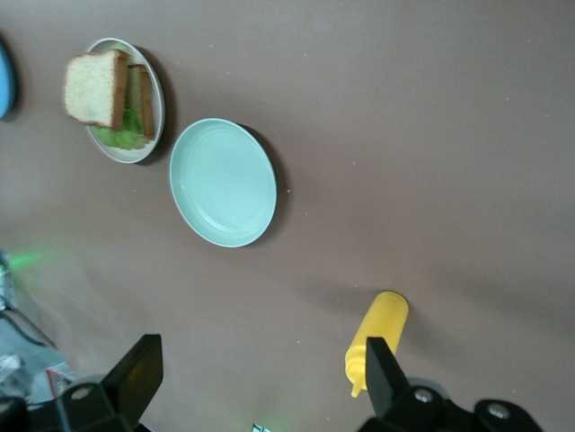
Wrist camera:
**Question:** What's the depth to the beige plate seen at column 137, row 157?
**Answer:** The depth is 603 millimeters.

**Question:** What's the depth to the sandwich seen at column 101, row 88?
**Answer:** The depth is 556 millimeters.

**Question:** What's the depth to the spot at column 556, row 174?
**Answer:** The depth is 358 millimeters.

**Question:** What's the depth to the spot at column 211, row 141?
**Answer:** The depth is 535 millimeters.

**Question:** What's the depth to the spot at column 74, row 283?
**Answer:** The depth is 855 millimeters.

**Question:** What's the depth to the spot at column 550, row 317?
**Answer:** The depth is 396 millimeters.

